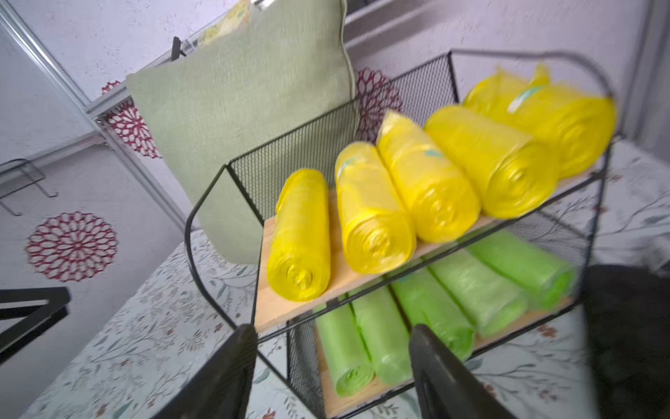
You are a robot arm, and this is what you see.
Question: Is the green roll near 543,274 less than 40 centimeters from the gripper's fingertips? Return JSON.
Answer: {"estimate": true}

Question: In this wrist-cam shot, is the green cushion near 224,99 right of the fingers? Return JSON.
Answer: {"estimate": false}

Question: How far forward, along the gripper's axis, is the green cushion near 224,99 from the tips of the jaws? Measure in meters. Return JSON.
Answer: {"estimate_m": 0.288}

